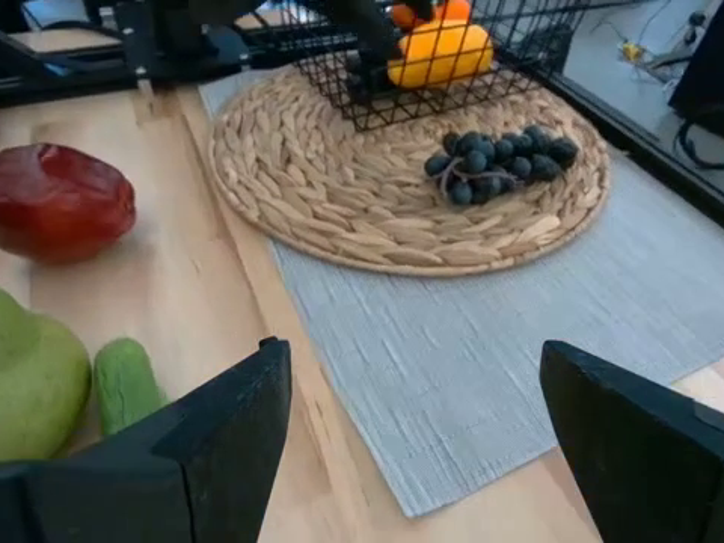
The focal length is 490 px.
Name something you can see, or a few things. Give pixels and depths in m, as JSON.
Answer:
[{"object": "dark grapes", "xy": [503, 157], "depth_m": 0.379}, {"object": "basket", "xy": [397, 82], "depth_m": 0.457}]

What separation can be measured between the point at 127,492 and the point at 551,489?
0.845ft

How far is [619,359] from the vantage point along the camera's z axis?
0.31m

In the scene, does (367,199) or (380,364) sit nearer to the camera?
(380,364)

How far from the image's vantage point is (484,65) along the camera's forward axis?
19.09 inches

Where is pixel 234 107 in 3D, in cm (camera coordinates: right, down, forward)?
(-12.5, -16.1, 48.5)

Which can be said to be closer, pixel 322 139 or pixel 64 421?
pixel 64 421

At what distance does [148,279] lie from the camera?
0.34 meters

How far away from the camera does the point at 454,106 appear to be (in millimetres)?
500

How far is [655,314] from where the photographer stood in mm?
338

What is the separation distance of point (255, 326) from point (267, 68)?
1.184 feet

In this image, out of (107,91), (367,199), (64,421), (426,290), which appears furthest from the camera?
(107,91)

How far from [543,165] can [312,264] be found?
0.20 metres

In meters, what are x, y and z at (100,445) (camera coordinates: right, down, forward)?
(-0.033, 0.022, 0.061)

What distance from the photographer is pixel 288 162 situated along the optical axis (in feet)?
1.41

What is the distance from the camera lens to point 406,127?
0.47m

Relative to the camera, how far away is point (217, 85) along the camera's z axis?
1.719 feet

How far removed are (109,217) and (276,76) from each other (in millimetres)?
284
